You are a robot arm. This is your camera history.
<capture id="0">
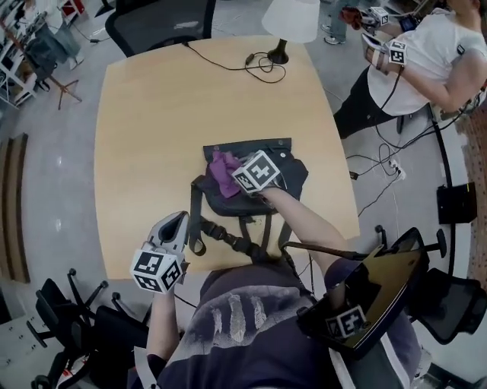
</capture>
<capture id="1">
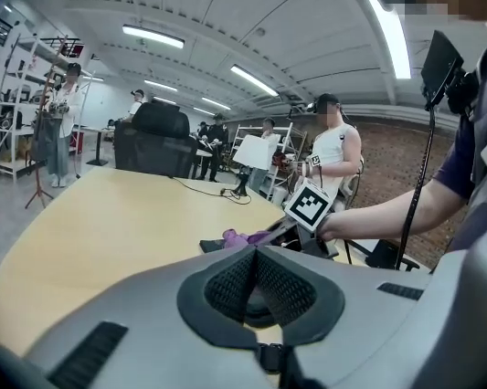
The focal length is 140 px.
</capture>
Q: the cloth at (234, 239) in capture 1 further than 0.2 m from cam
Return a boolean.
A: true
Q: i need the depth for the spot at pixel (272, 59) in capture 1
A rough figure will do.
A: 1.9 m
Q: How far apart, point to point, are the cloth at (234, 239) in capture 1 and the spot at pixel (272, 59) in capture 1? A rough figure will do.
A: 3.2 m
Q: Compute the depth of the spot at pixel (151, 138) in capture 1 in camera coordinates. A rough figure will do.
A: 0.7 m
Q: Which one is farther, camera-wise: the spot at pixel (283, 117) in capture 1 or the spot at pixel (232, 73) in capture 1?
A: the spot at pixel (283, 117) in capture 1
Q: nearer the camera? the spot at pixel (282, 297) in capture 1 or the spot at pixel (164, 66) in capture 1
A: the spot at pixel (282, 297) in capture 1
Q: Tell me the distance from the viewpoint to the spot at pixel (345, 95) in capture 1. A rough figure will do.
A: 2.1 m
